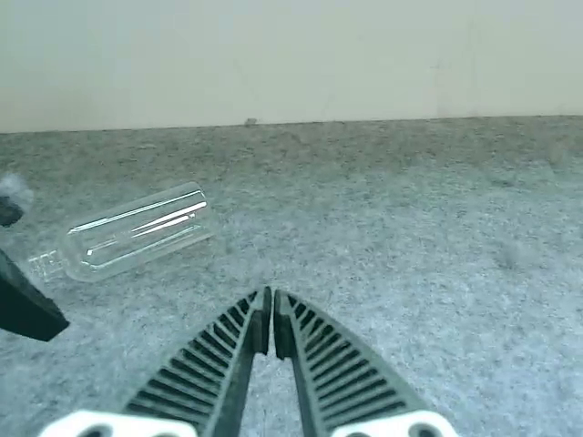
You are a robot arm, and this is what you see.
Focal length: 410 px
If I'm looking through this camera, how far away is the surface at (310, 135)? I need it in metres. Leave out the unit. 0.411
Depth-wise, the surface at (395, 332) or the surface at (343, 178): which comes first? surface at (395, 332)
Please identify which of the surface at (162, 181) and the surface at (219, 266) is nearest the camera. surface at (219, 266)
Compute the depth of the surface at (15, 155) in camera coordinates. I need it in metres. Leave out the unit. 0.379
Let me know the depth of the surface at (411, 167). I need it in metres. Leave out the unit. 0.366
